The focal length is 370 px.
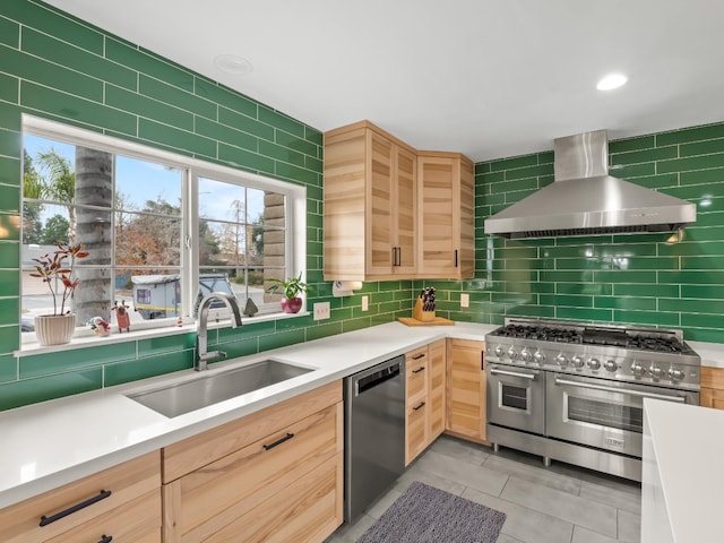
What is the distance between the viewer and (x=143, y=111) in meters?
1.65

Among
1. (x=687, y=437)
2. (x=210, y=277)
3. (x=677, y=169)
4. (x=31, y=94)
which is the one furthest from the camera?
(x=677, y=169)

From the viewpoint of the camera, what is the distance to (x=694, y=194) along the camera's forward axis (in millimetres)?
2496

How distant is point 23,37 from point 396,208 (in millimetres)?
2075

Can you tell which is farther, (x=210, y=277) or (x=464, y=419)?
(x=464, y=419)

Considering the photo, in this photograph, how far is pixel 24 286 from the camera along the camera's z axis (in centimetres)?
143

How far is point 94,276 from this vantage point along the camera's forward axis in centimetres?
163

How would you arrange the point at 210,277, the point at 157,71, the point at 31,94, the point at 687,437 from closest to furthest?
1. the point at 687,437
2. the point at 31,94
3. the point at 157,71
4. the point at 210,277

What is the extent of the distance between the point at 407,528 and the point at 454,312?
1.90 meters

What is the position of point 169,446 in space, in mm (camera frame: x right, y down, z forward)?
(-591, 536, 1137)

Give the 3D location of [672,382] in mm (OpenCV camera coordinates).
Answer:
(1779, 638, 2125)

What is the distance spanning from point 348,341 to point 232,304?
989mm

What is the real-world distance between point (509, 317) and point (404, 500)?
1.68 meters

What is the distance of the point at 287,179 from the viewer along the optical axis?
2.34m

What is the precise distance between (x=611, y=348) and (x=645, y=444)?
1.18m

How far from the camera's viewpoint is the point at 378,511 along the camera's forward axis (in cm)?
207

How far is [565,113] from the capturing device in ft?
7.57

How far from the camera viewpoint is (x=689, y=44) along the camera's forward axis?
5.27 ft

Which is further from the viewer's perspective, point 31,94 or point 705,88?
point 705,88

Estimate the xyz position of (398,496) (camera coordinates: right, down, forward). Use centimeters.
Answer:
(22, 133, 220)

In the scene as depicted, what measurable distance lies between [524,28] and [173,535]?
7.33 feet

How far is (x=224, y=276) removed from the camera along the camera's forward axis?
84.1 inches
